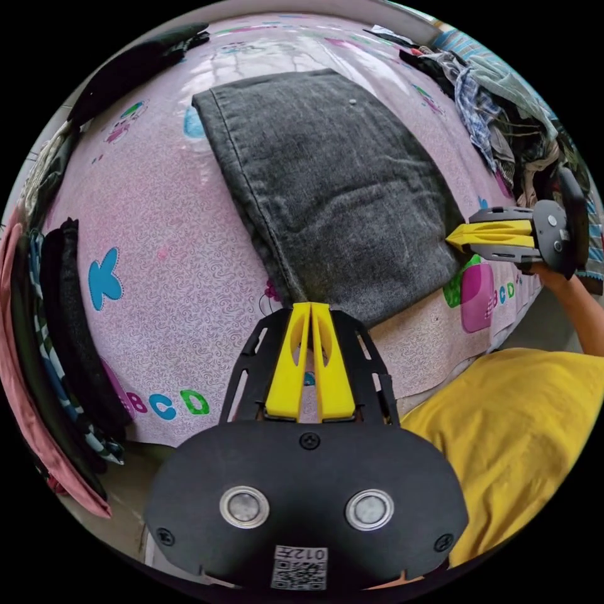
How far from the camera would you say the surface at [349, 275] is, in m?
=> 0.16 m
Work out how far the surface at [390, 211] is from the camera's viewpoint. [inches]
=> 6 in
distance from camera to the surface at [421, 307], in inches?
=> 8 in
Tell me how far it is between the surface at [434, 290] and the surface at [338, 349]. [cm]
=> 18 cm
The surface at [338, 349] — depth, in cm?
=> 9 cm
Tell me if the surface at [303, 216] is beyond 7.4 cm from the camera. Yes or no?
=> yes
